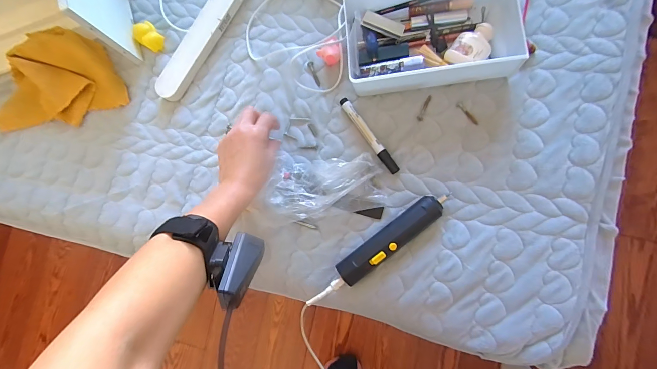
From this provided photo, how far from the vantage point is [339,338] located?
870 millimetres

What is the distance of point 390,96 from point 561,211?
276mm

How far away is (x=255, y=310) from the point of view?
0.923 metres

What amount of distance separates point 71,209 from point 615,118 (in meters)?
0.813

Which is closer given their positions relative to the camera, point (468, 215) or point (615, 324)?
point (468, 215)

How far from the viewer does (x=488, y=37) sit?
0.437 metres

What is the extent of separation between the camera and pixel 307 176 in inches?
17.68

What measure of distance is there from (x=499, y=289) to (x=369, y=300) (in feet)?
0.554

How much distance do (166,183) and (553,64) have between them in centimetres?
60.1

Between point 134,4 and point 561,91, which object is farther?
point 134,4

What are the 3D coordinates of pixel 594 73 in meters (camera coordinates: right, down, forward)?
(0.357, -0.148, 0.420)

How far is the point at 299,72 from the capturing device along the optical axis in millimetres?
502

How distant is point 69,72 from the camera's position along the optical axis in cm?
53.0

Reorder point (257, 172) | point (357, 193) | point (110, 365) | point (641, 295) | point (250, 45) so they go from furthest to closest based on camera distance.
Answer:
point (641, 295)
point (250, 45)
point (357, 193)
point (257, 172)
point (110, 365)

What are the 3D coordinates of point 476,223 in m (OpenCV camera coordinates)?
(0.200, 0.053, 0.423)

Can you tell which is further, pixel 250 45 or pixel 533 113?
pixel 250 45

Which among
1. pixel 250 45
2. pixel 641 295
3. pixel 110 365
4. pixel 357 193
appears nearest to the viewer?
pixel 110 365

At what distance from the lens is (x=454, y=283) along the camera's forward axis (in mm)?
415

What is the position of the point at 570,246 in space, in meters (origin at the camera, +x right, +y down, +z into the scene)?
(0.309, 0.080, 0.400)

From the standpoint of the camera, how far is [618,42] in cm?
42.1

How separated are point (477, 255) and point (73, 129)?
2.213 feet

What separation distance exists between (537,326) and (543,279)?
2.30 inches

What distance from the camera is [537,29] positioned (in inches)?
17.53
